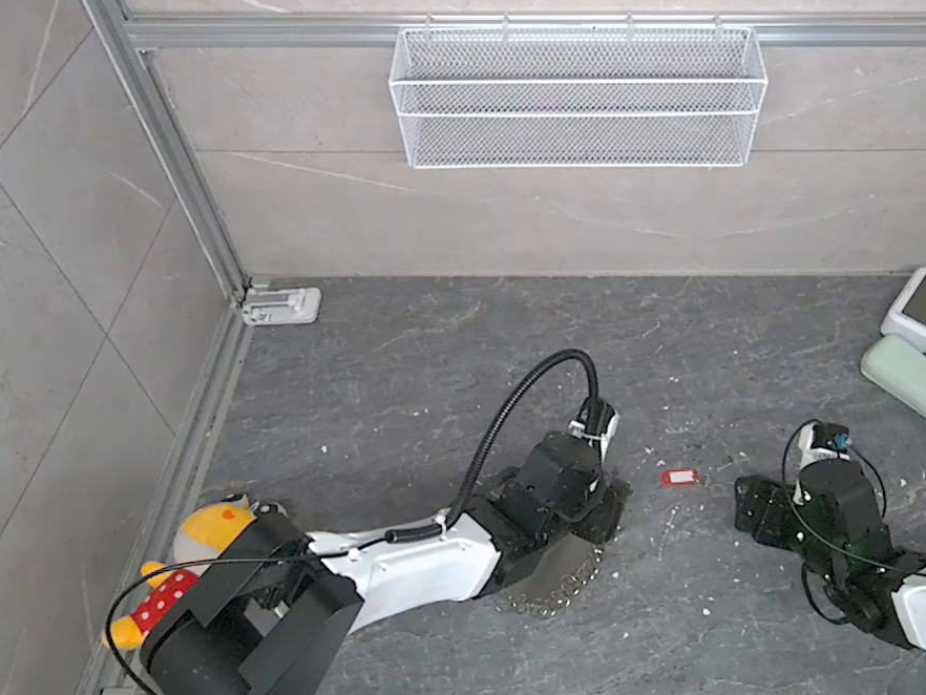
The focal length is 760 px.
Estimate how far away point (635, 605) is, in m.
0.896
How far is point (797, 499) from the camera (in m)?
0.827
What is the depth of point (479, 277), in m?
1.244
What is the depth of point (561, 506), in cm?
71.4
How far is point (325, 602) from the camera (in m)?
0.464
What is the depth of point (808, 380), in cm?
111.3
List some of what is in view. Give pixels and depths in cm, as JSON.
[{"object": "white corner bracket", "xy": [266, 304], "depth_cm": 117.7}, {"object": "white digital timer", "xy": [922, 309], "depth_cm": 114.2}]
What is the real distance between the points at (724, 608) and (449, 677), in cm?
32.4
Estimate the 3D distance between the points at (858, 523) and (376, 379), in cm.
68.9
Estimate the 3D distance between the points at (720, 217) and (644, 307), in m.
0.182
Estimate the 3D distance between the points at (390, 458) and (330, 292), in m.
0.335
